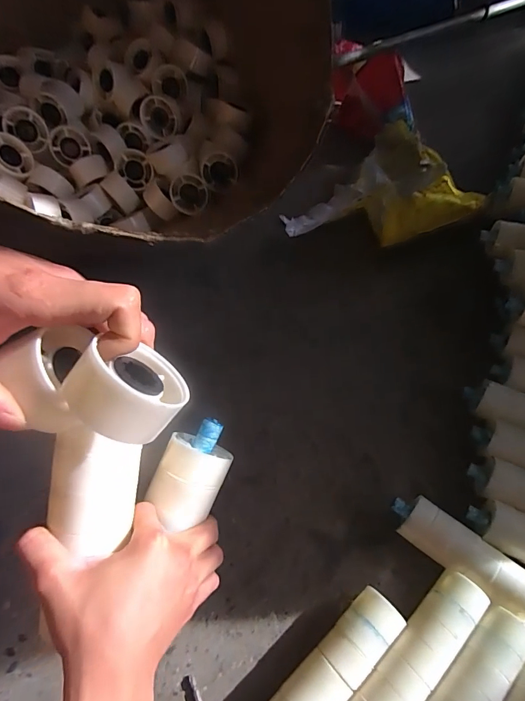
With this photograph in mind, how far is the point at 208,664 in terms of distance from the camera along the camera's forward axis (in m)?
0.44

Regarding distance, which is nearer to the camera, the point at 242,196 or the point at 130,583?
the point at 130,583

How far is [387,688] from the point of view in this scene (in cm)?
36.8

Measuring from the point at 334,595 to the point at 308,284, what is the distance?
0.54 m

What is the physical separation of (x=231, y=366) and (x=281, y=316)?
14.1 centimetres

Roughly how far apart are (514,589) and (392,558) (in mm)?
147

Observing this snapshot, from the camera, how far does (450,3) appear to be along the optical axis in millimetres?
1105

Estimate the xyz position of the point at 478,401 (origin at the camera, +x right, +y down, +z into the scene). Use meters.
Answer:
(0.335, 0.082, 0.569)

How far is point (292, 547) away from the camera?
517 millimetres

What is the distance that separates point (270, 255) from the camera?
843 mm

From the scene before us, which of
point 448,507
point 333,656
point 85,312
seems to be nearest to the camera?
point 85,312

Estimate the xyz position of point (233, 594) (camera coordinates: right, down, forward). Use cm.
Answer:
(-3.8, 33.0, 48.6)

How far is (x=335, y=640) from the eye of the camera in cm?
39.9

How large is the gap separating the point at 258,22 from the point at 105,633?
0.93 meters

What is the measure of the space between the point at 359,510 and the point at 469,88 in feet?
4.41

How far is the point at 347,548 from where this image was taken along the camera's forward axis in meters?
0.50

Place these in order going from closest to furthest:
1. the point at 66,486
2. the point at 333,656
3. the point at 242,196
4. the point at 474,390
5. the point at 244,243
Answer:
the point at 66,486, the point at 333,656, the point at 474,390, the point at 242,196, the point at 244,243

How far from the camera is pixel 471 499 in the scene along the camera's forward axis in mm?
495

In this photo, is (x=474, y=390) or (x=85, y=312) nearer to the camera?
(x=85, y=312)

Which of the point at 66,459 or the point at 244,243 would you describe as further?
the point at 244,243

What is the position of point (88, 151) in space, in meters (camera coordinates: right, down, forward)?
(-0.284, -0.320, 0.734)

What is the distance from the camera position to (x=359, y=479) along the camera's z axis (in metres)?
0.57

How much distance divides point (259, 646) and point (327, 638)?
0.09 meters
